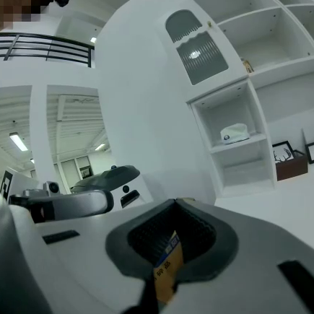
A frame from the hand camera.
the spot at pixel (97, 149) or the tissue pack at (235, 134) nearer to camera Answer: The tissue pack at (235, 134).
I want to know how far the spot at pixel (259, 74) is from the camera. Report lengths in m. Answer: 0.243 metres.
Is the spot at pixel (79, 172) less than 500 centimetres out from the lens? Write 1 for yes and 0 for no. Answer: 0
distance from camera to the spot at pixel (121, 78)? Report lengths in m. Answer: 1.104 metres.
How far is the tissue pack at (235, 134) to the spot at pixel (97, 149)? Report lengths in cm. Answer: 641.5 centimetres.
